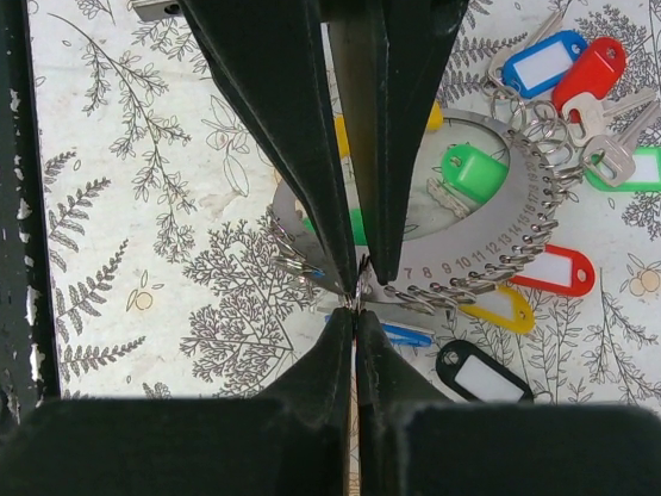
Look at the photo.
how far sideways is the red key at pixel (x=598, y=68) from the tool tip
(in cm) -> I'd say 11.4cm to the right.
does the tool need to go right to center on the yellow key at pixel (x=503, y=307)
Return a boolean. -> True
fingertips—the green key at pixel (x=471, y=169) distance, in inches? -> Close to 4.0in.
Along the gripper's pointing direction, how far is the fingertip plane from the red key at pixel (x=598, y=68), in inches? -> Approximately 5.1in.
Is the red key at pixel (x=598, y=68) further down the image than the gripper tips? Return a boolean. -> False.
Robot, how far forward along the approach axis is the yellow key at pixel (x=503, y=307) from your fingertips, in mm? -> Looks like 38mm.
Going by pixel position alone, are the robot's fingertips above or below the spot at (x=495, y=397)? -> The robot's fingertips appear above the spot at (x=495, y=397) in the camera image.
